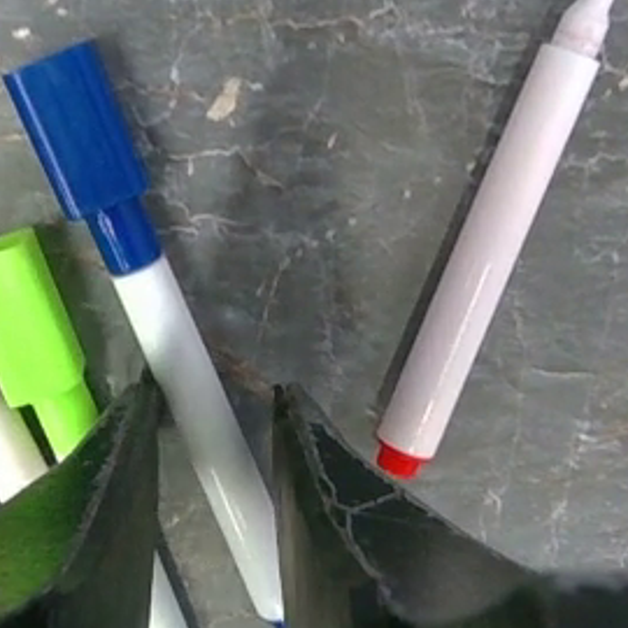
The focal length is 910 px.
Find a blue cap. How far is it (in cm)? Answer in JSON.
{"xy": [63, 96], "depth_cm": 12.6}
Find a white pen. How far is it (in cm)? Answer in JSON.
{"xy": [482, 261], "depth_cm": 14.0}
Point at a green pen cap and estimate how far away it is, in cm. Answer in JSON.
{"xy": [5, 289], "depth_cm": 13.2}
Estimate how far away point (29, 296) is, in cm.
13.3
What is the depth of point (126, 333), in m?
0.148
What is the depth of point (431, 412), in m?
0.145
